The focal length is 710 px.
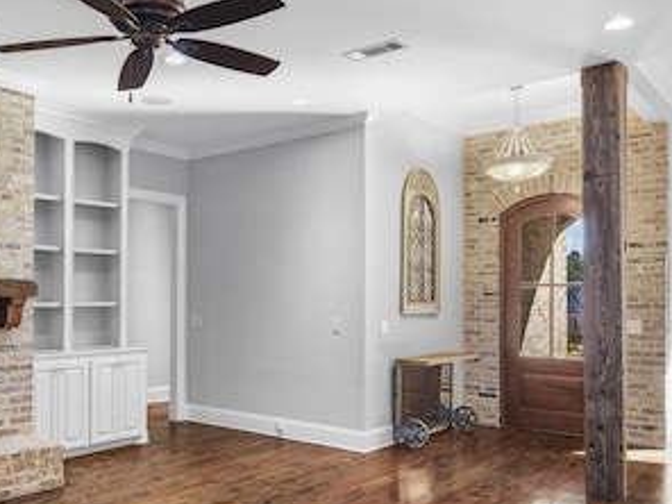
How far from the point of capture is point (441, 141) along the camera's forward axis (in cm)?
755

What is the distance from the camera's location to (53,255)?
5.80 meters

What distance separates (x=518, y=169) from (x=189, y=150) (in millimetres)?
3198

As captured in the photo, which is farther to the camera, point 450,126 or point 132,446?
point 450,126

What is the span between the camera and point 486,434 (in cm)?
712

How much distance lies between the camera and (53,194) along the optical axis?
19.0ft

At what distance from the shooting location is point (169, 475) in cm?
503

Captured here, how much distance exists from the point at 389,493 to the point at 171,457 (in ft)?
6.08

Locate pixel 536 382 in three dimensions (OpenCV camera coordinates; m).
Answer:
(1.91, 1.31, 7.46)

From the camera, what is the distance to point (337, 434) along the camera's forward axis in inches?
245

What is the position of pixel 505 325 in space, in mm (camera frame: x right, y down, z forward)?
(1656, 772, 7681)

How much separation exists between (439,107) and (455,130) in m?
0.80

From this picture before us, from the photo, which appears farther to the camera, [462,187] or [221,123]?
[462,187]

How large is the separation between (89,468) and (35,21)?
128 inches

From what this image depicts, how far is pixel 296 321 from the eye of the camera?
21.7ft

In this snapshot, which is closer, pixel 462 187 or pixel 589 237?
pixel 589 237

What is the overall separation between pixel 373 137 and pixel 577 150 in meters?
2.18

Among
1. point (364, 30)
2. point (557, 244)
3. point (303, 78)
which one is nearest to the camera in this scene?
point (364, 30)

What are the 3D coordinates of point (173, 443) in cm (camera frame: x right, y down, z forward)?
(-145, 171, 612)

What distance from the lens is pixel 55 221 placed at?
19.0 ft

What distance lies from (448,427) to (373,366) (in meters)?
1.43

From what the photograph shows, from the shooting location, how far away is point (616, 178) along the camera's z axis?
16.8ft

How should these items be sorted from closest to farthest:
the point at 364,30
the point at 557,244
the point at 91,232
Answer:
the point at 364,30 → the point at 91,232 → the point at 557,244
